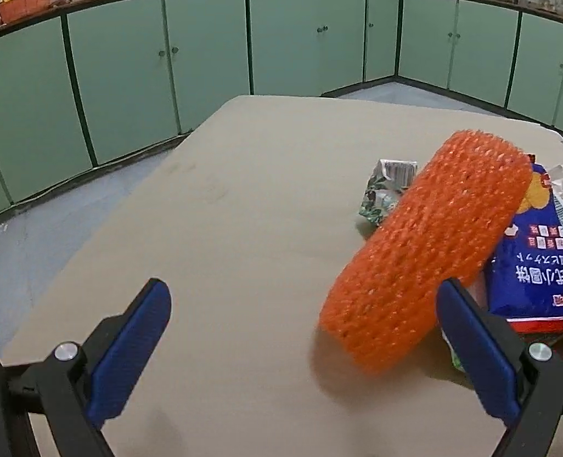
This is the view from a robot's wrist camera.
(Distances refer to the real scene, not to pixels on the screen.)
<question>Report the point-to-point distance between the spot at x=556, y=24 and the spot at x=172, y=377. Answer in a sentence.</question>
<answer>In the real scene, the spot at x=556, y=24 and the spot at x=172, y=377 are separated by 2358 mm, point to point.</answer>
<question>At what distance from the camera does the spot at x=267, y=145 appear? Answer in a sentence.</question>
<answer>The depth of the spot at x=267, y=145 is 388 mm.</answer>
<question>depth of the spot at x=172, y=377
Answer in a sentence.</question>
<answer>From the lens, the spot at x=172, y=377 is about 176 mm away.</answer>
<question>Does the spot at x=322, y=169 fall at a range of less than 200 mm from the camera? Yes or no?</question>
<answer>No.</answer>
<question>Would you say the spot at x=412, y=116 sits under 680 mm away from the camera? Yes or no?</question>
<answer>Yes.</answer>
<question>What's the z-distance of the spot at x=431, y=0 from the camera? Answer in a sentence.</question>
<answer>From the viewpoint of this photo, the spot at x=431, y=0 is 1813 mm away.</answer>
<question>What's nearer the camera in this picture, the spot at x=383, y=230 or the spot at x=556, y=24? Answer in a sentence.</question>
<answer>Between the spot at x=383, y=230 and the spot at x=556, y=24, the one that comes first in depth is the spot at x=383, y=230.</answer>
